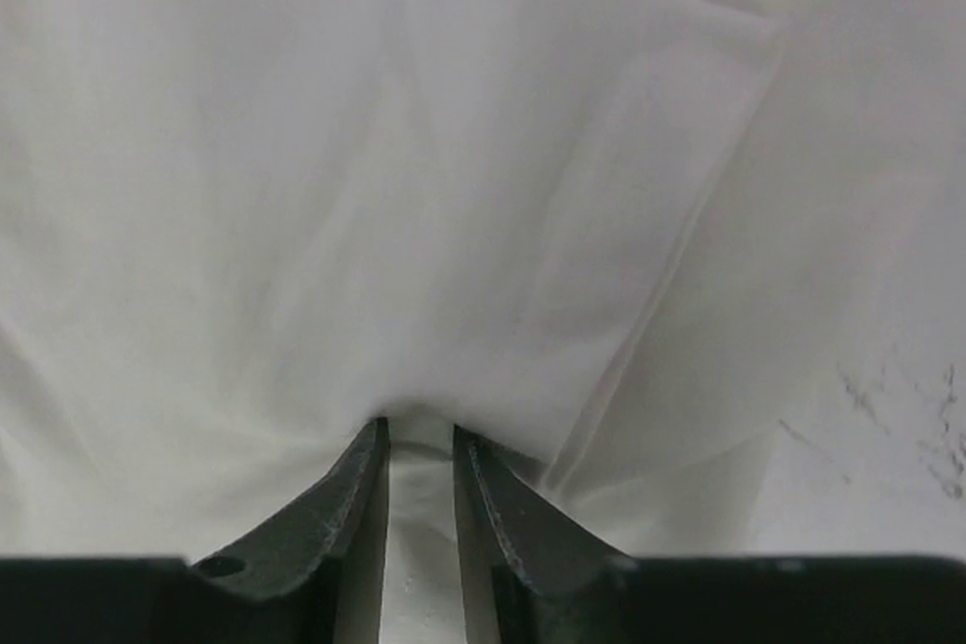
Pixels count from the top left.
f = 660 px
<question>Robot, is the white cloth at (239, 199) under 1 inch from your finger tips? Write 1 for yes and 0 for no.</question>
<answer>0</answer>
